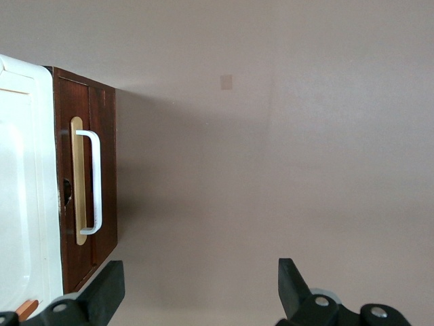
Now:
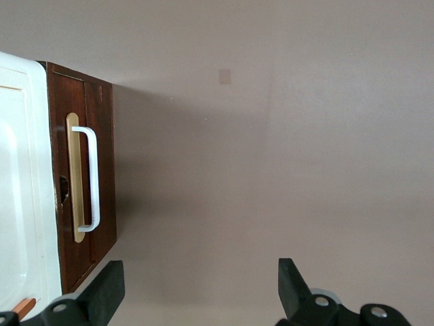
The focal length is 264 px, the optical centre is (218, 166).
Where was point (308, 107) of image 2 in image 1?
[309, 113]
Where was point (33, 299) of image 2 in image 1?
[36, 301]
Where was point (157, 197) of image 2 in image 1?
[158, 201]
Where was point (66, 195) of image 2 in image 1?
[69, 197]
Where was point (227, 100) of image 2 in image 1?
[228, 106]
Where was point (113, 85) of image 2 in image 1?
[116, 90]
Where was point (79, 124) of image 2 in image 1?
[83, 128]
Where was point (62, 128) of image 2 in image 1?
[67, 132]
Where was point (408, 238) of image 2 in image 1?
[407, 243]
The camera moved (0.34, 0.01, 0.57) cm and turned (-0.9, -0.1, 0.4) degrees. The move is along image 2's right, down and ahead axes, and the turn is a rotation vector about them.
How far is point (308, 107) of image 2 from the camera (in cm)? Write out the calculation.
Same point in image 1: (309, 113)
Lens distortion: small
Without the rotation = (309, 113) rotated by (0.9, 0.1, -0.4) degrees = (309, 108)
Shift in x = 309 − 308 = 1 px, too small to triangulate
Depth by eye ≈ 53.1 cm
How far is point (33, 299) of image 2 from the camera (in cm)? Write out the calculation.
Same point in image 1: (36, 301)
Lens distortion: small
Without the rotation = (36, 301) rotated by (0.9, 0.1, -0.4) degrees = (39, 297)
Shift in x = 39 − 33 = 6 px, too small to triangulate
Depth by eye ≈ 33.0 cm
